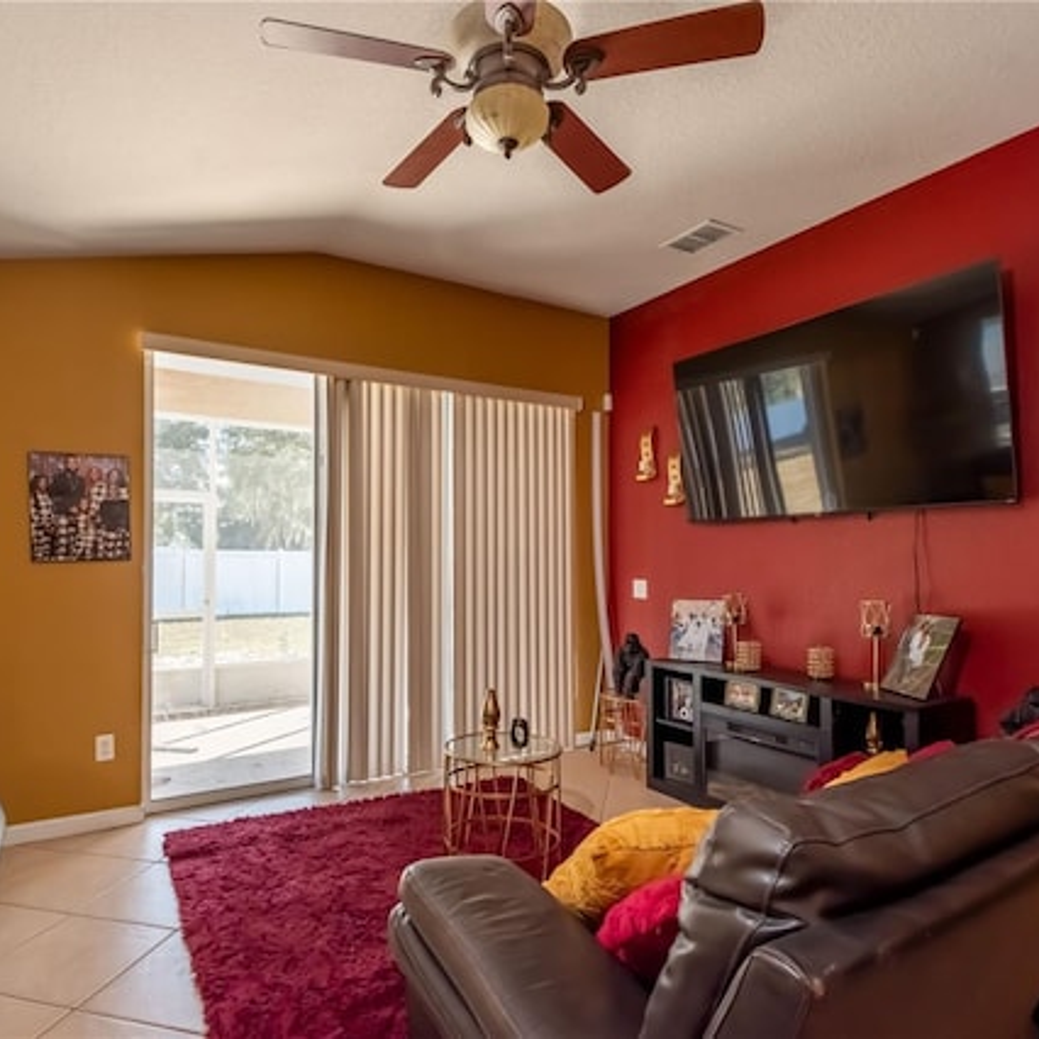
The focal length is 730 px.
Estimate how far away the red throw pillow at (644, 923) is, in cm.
118.2
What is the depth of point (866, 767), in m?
1.729
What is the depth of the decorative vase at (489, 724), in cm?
288.9
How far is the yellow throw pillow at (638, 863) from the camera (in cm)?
136.9
